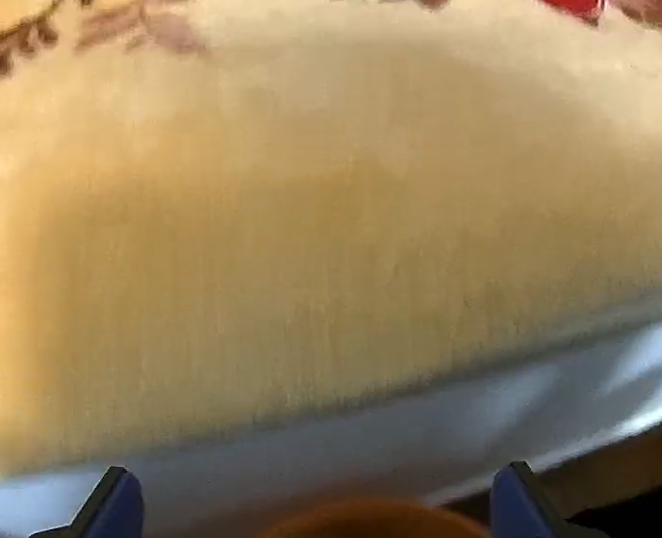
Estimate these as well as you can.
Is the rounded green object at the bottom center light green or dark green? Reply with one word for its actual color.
Orange
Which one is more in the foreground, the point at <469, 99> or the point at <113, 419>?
The point at <113, 419>
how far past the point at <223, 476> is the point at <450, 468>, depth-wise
15.5 cm
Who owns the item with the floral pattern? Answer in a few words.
Can't tell from the photo.
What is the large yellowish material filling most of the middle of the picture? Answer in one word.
Cloth
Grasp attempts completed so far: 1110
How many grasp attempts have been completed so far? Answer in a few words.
1110 grasp attempts
